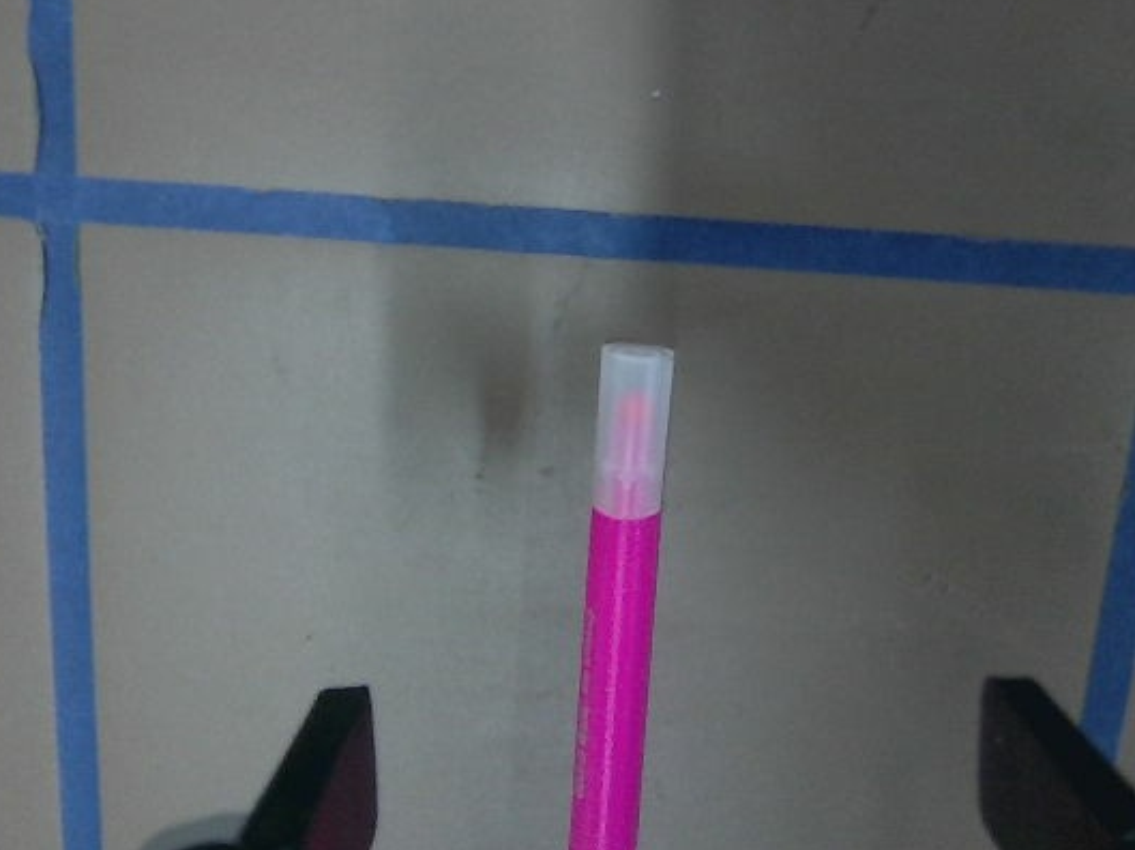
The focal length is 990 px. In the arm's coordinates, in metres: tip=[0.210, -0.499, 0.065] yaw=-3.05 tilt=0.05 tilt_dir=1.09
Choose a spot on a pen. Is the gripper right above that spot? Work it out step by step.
Pen: at (621, 645)
Spot straight below the gripper: (659, 565)
Gap right in the image ≈ -0.010 m
Gap up in the image ≈ -0.017 m
Image right, in the arm's axes = (cos(yaw), sin(yaw)) = (cos(-3.05), sin(-3.05)) = (-0.996, -0.091)
Image up, in the arm's axes = (-sin(yaw), cos(yaw)) = (0.091, -0.996)
Move = gap right × image right + gap up × image up = -0.010 × (-0.996, -0.091) + (-0.017) × (0.091, -0.996) = (0.008, 0.018) m
New position = tip + move = (0.210, -0.499) + (0.008, 0.018) = (0.218, -0.481) m
Distance to move = √(0.008² + 0.018²) = 0.01970 m
Lined up (within 0.02 m)? 0.01970 < 0.02, so yes
